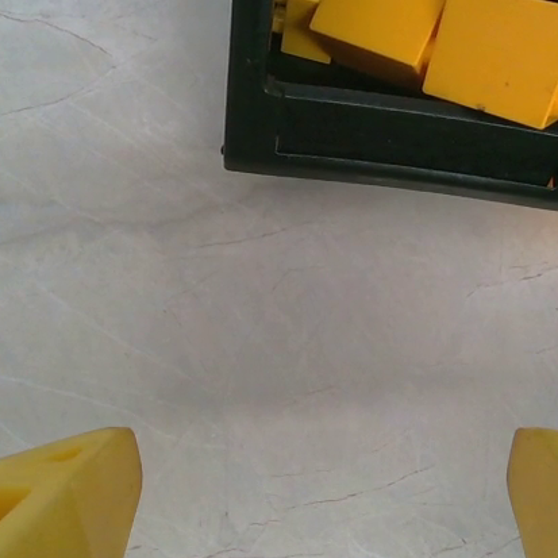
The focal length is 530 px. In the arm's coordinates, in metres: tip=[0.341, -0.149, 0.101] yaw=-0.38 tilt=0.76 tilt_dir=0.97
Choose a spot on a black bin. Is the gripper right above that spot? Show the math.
Black bin: at (411, 149)
Going straight down, the gripper lands at: (271, 439)
Error right in the picture ≈ 0.036 m
Error up in the picture ≈ 0.084 m
Picture right, in the arm's axes = (cos(yaw), sin(yaw)) = (cos(-0.38), sin(-0.38)) = (0.929, -0.371)
Picture up, in the arm's axes = (-sin(yaw), cos(yaw)) = (0.371, 0.929)
Move = error right × picture right + error up × picture up = 0.036 × (0.929, -0.371) + 0.084 × (0.371, 0.929) = (0.065, 0.065) m
Target = tip + move = (0.341, -0.149) + (0.065, 0.065) = (0.406, -0.084) m
Distance to move = √(0.065² + 0.065²) = 0.092 m
Lined up (within 0.02 m)? 0.092 ≥ 0.02, so no
